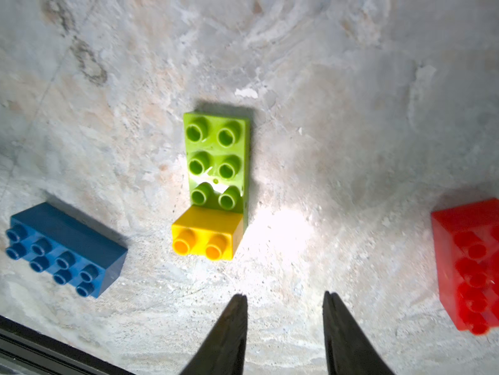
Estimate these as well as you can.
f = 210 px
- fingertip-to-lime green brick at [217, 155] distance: 0.074 m
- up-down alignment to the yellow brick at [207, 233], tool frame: Up: 0.021 m
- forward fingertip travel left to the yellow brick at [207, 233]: 0.021 m
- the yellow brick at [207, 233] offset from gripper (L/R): Left: 0.036 m
